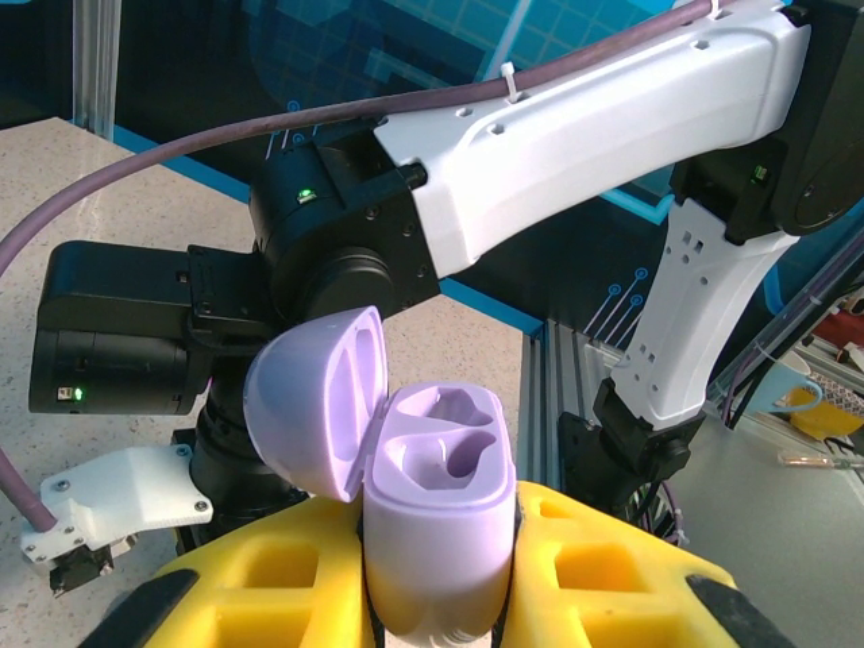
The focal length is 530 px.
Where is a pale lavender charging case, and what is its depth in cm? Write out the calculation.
Pixel: (424, 451)
Edge pixels: (302, 324), (504, 597)
Apparent span = √((504 − 302)² + (597 − 324)²) = 340 px
True span ≈ 4.9 cm
Depth = focal length × true span / apparent span = 530 × 4.9 / 340 = 7.6 cm
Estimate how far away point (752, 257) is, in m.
0.31
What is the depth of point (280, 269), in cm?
19.3
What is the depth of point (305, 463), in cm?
7.1
